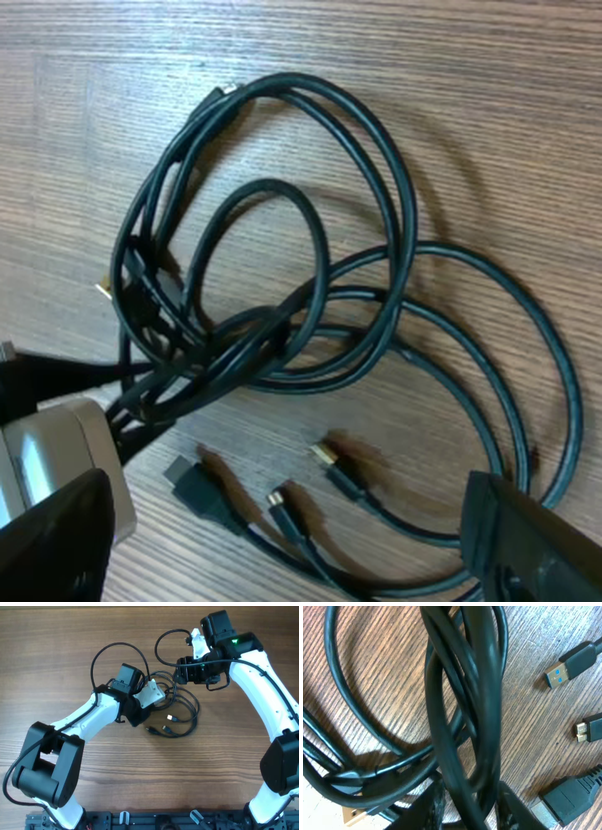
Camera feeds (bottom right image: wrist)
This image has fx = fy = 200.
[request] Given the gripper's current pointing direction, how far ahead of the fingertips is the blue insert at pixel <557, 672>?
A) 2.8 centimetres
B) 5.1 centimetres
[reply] B
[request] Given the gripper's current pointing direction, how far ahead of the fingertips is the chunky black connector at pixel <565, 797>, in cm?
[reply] 1.6 centimetres
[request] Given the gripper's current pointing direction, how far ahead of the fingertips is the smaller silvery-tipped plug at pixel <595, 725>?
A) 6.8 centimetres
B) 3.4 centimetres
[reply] B
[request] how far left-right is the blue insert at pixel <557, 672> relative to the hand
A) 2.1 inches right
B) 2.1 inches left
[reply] A
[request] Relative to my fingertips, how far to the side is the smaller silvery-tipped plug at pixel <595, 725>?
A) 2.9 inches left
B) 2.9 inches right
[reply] B
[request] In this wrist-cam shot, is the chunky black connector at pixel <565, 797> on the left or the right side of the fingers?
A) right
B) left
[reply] A
